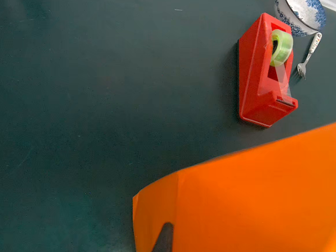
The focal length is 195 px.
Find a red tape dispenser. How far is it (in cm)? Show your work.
Location: (255, 75)
Endpoints: (239, 70), (291, 69)
Apparent size = √((291 − 239)² + (70 − 69)²) = 52 px
True size ≈ 7.8 cm
Depth = focal length × true size / apparent size = 195 × 7.8 / 52 = 29.2 cm
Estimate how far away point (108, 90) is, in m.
0.240
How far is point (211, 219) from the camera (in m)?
0.077
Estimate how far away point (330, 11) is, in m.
0.570
